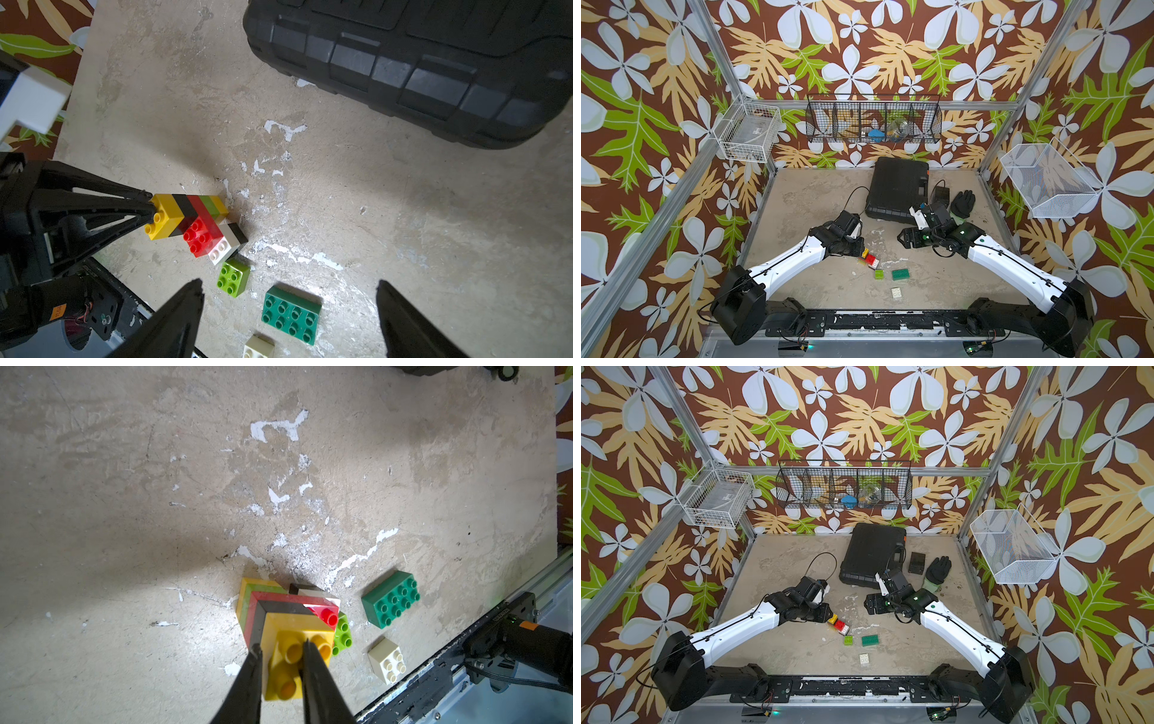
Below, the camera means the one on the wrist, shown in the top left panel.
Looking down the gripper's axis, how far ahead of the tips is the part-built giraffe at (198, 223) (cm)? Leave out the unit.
11.9
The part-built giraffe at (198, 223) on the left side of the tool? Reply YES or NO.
YES
